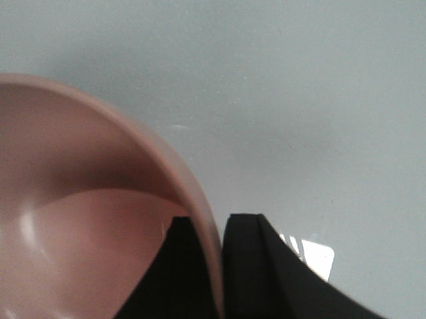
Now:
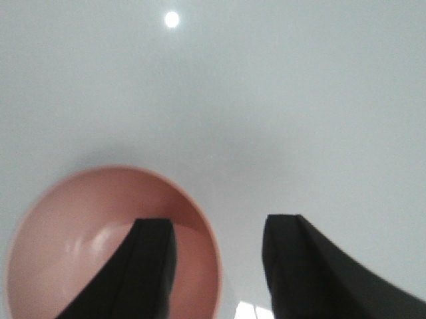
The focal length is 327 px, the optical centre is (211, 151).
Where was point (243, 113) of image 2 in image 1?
[269, 32]
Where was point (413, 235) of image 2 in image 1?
out of view
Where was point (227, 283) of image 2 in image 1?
hidden
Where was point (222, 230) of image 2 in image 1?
[248, 190]
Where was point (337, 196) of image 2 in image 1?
[403, 137]
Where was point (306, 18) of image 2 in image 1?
out of view
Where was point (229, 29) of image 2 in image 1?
out of view
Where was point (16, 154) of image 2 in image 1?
out of view
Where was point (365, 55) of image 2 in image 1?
out of view
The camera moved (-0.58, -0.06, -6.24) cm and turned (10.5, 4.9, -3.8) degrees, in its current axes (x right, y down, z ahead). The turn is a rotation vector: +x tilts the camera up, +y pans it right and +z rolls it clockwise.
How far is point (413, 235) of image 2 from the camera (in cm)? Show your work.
Same point in image 1: out of view, so can't triangulate
Depth by eye ≈ 25.8 cm
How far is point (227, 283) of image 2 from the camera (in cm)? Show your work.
Same point in image 1: hidden, so can't triangulate
Depth by eye ≈ 25.4 cm
